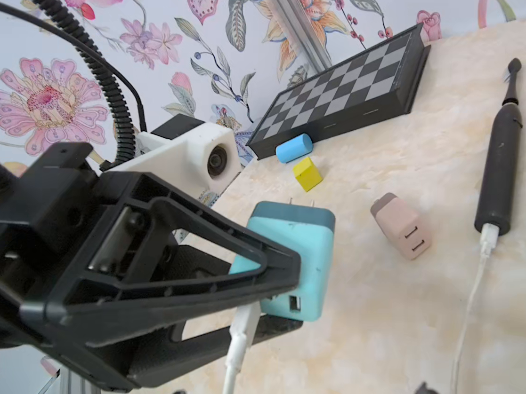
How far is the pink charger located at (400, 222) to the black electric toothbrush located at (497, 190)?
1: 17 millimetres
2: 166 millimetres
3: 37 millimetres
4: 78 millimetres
4
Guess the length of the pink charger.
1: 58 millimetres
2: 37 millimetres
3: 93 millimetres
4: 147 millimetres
1
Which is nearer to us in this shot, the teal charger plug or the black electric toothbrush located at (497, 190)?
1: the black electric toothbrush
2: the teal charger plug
2
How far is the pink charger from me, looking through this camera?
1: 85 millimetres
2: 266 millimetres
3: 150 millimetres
2
